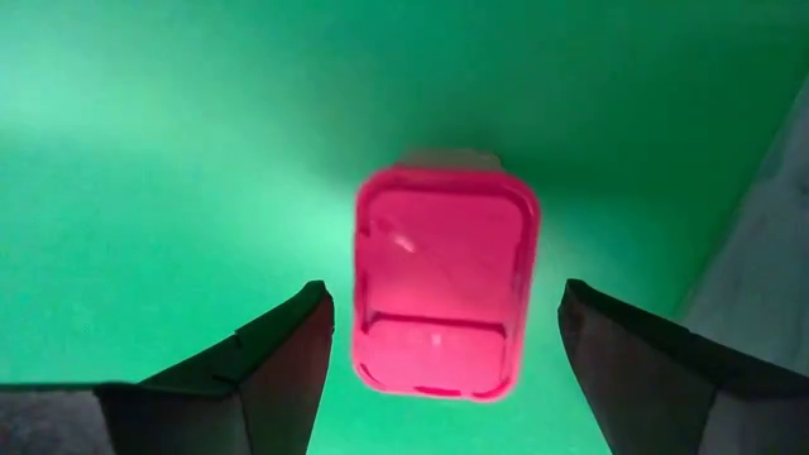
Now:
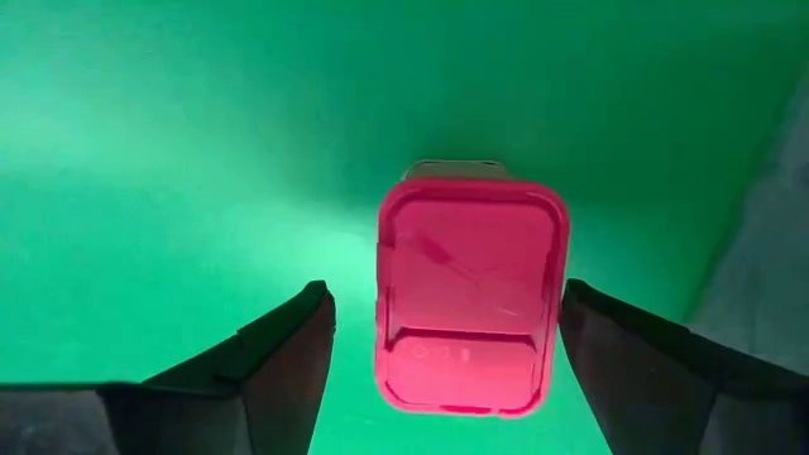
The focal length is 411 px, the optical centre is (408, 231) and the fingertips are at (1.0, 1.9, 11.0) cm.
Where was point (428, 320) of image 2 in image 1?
[402, 305]
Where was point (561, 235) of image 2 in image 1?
[531, 227]
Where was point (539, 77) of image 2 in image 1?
[536, 68]
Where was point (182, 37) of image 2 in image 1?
[193, 17]
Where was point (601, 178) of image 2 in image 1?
[594, 170]
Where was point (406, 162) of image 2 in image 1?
[404, 144]
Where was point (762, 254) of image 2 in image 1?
[753, 254]
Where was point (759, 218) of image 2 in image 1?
[752, 218]
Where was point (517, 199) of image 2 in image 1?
[489, 191]
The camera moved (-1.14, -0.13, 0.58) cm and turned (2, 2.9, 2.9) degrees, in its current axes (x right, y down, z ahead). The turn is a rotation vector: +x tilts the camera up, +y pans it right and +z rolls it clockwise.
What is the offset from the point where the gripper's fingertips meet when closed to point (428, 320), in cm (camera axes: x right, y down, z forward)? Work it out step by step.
In image 1: (402, 305)
Lens distortion: small
Corrected for the turn = (402, 305) rotated by (-2, -2.9, -2.9) degrees = (385, 321)
Shift in x = 385 - 428 = -43 px
Pixels from centre = 385 - 408 = -23 px
Depth = (focal length · move right - pixels from centre · move ahead) / shift = (411 · (-1.14) - (-23) · 0.58) / (-43) = (-468.54 - (-13.34)) / (-43) = -455.2 / (-43) = 10.6 cm
Right of the camera = (x - centre x) · depth / focal length = (428 - 408) · 10.6 / 411 = 0.5 cm
Down from the camera = (y - centre y) · depth / focal length = (320 - 231) · 10.6 / 411 = 2.3 cm
Offset = (right, down, depth) - fingertips = (0.5, 2.3, 10.6) - (1.0, 1.9, 11.0) = (-0.5, 0.4, -0.4) cm
Between the fingers? yes
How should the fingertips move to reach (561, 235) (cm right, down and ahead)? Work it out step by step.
In image 1: (531, 227)
Lens distortion: small
Corrected for the turn = (531, 227) rotated by (-2, -2.9, -2.9) degrees = (509, 236)
Shift in x = 509 - 561 = -52 px
Pixels from centre = 509 - 408 = 101 px
Depth = (focal length · move right - pixels from centre · move ahead) / shift = (411 · (-1.14) - 101 · 0.58) / (-52) = (-468.54 - 58.58) / (-52) = -527.12 / (-52) = 10.1 cm
Right of the camera = (x - centre x) · depth / focal length = (561 - 408) · 10.1 / 411 = 3.8 cm
Down from the camera = (y - centre y) · depth / focal length = (235 - 231) · 10.1 / 411 = 0.1 cm
Offset = (right, down, depth) - fingertips = (3.8, 0.1, 10.1) - (1.0, 1.9, 11.0) = (2.8, -1.8, -0.9) cm
Between the fingers? no
